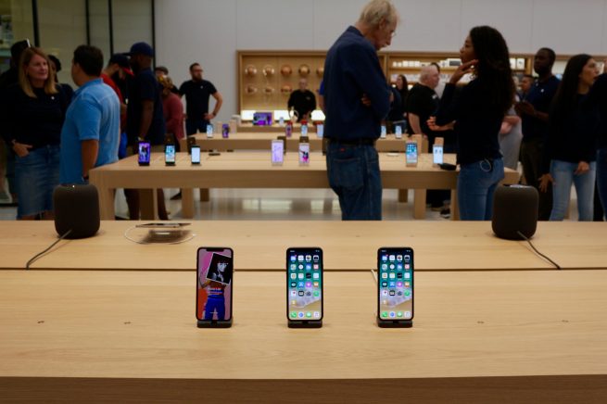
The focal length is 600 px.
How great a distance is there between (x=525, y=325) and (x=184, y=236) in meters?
1.23

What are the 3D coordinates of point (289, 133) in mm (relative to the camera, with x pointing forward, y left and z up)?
(6879, 159, 781)

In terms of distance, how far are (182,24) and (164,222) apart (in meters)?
9.61

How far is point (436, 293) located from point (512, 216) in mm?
676

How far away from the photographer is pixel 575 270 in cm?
178

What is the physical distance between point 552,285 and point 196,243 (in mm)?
1126

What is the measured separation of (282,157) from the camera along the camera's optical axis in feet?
13.6

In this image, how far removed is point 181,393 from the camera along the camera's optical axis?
1079mm

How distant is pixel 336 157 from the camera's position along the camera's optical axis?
10.5 ft

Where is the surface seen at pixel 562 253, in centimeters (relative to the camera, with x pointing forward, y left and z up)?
(196, -85, -17)

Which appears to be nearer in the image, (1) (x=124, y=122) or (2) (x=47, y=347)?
(2) (x=47, y=347)

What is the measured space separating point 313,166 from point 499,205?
213 cm

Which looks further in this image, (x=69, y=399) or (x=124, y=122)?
(x=124, y=122)

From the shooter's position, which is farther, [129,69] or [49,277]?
[129,69]

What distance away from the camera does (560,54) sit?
11031 mm

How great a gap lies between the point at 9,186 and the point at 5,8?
1880mm

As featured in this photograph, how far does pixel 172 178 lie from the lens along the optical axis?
3.94m

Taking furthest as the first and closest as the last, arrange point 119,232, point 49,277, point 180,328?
1. point 119,232
2. point 49,277
3. point 180,328

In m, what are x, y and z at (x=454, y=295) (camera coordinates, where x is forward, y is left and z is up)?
(1.55, -0.39, -0.24)

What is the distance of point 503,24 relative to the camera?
11047mm

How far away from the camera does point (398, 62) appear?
11156 millimetres

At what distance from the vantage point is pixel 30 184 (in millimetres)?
4027

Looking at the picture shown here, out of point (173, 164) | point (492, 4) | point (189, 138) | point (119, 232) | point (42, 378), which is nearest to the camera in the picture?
point (42, 378)
